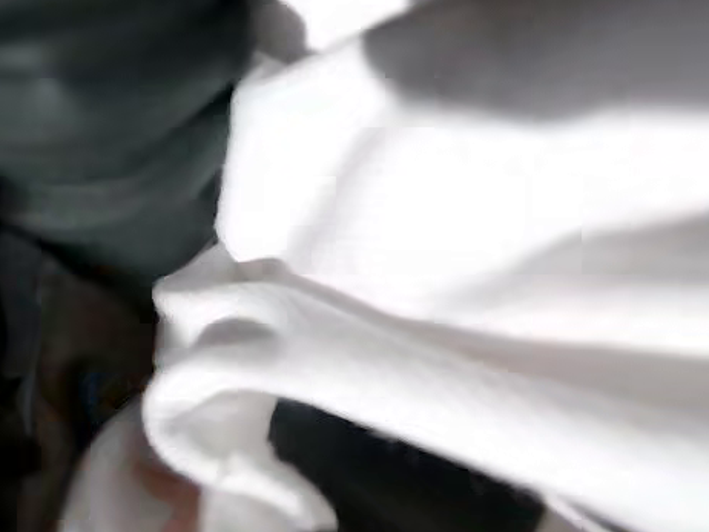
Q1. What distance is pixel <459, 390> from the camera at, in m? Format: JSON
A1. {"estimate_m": 0.074}

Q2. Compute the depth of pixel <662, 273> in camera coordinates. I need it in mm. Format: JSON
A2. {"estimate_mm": 77}

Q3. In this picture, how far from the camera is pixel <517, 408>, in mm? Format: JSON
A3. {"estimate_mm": 76}

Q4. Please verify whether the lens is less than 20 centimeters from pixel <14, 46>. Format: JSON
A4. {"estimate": true}

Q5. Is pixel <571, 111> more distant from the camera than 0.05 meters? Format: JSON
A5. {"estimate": true}

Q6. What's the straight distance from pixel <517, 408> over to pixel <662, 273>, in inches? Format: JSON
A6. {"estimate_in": 1.2}

